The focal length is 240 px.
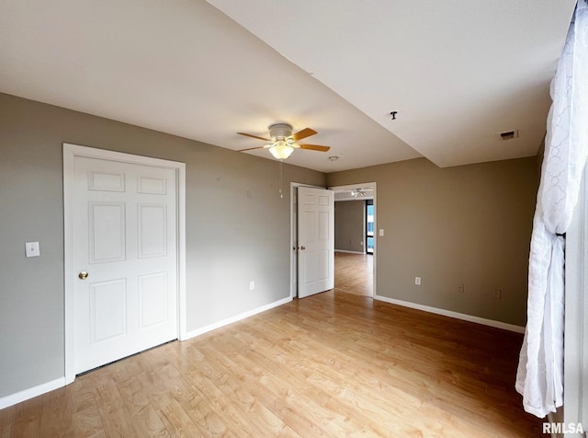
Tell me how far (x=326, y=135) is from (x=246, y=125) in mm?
912

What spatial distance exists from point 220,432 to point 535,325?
2.08 m

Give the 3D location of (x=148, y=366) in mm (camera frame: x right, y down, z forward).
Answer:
(-1437, 1455, 2354)

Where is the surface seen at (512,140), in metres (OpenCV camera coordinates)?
(2.22, -0.80, 2.42)

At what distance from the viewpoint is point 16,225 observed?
190cm

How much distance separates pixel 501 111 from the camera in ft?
5.94

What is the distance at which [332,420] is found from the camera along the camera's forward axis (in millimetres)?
1710

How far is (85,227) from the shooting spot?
7.35 ft

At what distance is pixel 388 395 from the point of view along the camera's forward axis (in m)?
1.96

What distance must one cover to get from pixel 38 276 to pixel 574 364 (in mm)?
3730

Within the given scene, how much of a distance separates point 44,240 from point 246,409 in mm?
2162

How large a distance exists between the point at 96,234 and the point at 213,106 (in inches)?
65.7

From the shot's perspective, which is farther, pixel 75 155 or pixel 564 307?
pixel 75 155

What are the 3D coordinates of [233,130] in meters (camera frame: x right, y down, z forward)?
(-0.66, -0.97, 2.60)

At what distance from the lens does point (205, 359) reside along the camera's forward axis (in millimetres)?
2471

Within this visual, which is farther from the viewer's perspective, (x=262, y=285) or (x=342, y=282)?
(x=342, y=282)

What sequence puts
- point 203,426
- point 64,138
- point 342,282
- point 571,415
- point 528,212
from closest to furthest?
point 571,415 → point 203,426 → point 64,138 → point 528,212 → point 342,282

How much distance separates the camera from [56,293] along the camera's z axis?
206cm

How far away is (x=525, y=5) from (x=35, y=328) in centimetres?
361

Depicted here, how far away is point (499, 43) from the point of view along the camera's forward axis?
110cm

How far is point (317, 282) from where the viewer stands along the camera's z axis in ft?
15.3

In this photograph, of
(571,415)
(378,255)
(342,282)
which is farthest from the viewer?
(342,282)

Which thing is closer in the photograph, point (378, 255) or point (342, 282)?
point (378, 255)
